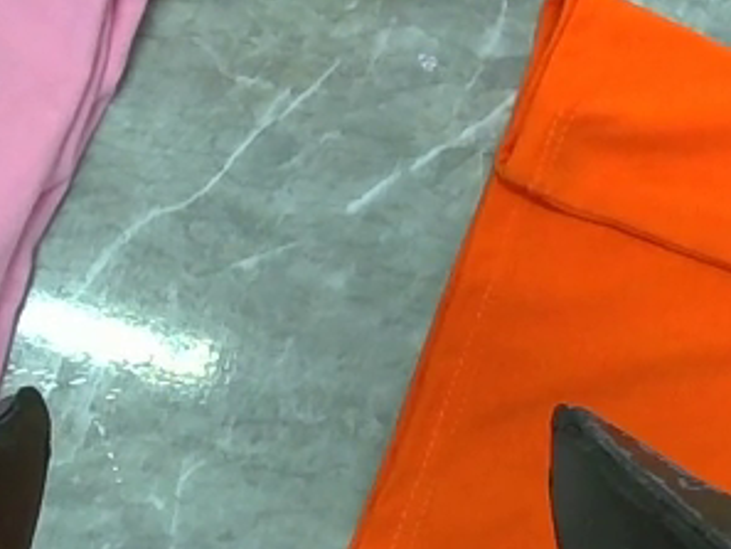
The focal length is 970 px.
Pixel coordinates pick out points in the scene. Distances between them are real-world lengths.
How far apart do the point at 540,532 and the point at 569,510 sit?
0.691 feet

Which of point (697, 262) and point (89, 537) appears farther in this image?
point (697, 262)

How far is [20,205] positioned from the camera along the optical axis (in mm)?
306

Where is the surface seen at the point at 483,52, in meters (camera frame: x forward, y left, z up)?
(0.373, -0.045, 0.084)

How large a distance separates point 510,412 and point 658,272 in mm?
79

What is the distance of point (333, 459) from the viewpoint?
331 millimetres

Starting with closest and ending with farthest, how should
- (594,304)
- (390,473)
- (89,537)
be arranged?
(89,537) → (390,473) → (594,304)

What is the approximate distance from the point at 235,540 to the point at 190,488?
0.023 meters

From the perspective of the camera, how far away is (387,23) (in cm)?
36.8

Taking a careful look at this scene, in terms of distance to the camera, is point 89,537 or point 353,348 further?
point 353,348

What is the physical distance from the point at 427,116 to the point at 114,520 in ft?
0.599

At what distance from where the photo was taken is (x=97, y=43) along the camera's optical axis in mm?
319

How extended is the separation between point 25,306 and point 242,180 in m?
0.086

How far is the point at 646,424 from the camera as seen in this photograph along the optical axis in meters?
0.353

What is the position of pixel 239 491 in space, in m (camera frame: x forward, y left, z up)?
(0.323, 0.043, -0.074)

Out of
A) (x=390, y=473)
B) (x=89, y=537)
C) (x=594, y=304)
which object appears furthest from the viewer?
(x=594, y=304)

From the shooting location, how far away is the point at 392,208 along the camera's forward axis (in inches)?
13.92

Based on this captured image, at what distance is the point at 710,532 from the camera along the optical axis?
0.094 m

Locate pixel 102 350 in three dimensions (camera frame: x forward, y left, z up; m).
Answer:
(0.323, 0.089, -0.026)

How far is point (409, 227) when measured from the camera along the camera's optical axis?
13.91 inches

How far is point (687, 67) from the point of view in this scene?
379 mm

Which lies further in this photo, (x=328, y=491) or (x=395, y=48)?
(x=395, y=48)

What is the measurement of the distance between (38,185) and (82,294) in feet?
0.132
